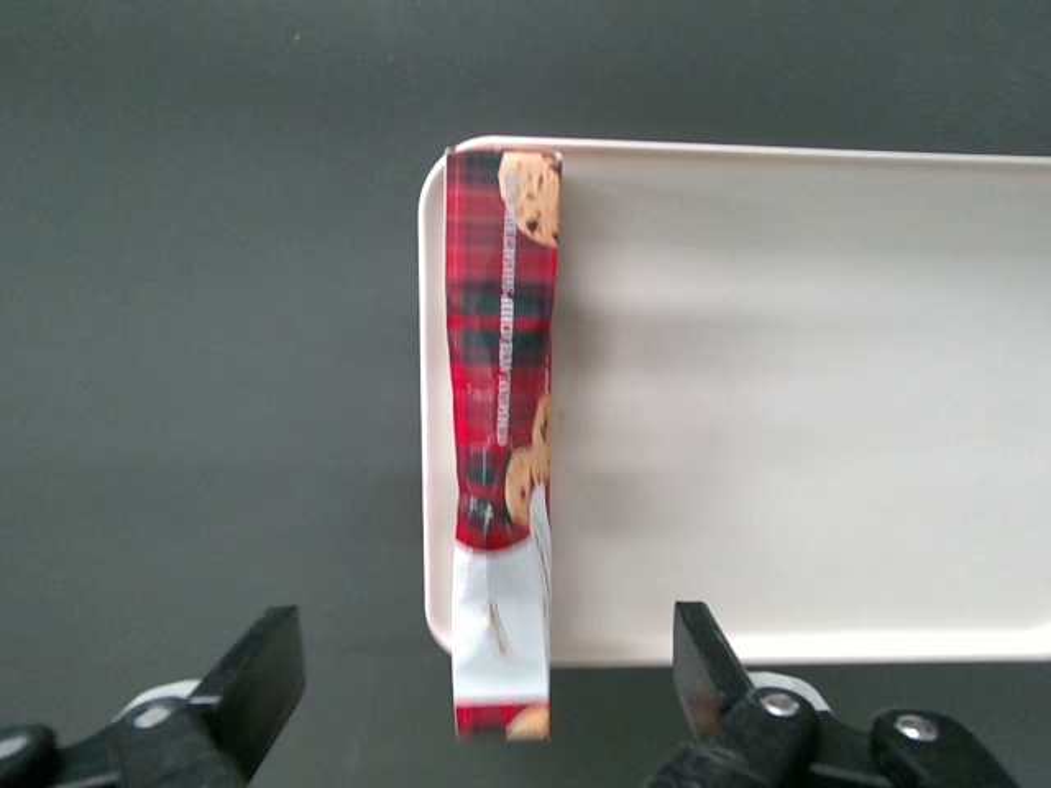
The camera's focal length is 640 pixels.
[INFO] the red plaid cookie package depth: 23.3 centimetres
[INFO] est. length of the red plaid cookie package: 24.5 centimetres
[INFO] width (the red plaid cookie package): 3.8 centimetres
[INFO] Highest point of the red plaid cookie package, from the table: 8.0 centimetres
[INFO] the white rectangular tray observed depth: 32.9 centimetres
